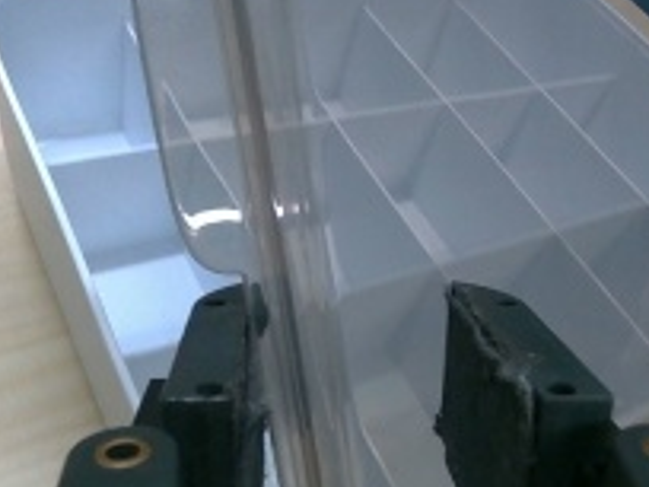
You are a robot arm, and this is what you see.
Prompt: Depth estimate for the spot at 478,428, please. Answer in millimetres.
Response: Approximately 88 millimetres.

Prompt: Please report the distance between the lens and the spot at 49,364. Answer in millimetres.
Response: The camera is 244 millimetres from the spot at 49,364.

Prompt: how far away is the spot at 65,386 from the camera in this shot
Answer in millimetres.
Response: I'd say 241 millimetres.

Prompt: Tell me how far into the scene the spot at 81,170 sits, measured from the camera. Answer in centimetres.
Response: 23.9 centimetres, roughly.

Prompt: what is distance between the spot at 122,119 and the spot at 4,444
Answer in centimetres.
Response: Roughly 15.9 centimetres.

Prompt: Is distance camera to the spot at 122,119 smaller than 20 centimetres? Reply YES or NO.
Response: NO

